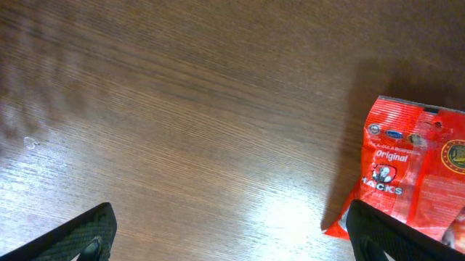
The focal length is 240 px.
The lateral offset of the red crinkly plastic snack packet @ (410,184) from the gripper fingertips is 15 centimeters right.
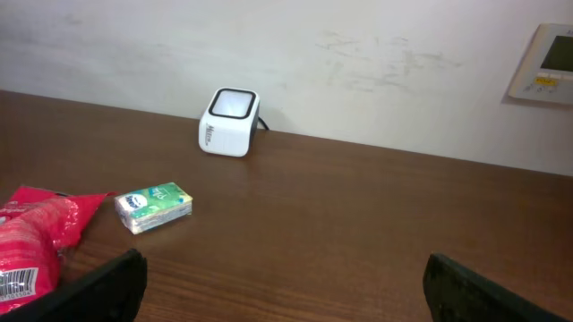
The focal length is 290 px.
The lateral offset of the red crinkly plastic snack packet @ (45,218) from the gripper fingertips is 23 centimeters left.
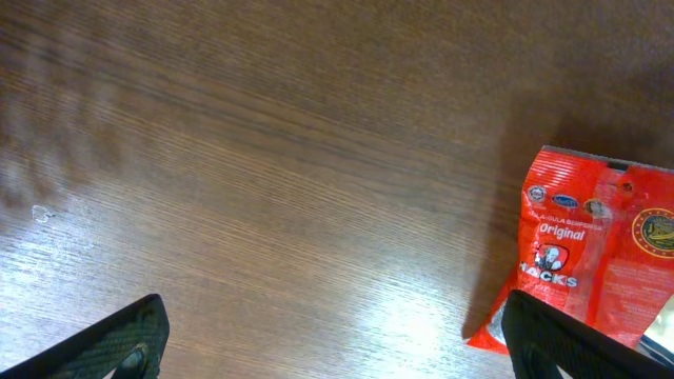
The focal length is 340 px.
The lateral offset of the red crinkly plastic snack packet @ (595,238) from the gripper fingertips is 15 centimeters right.
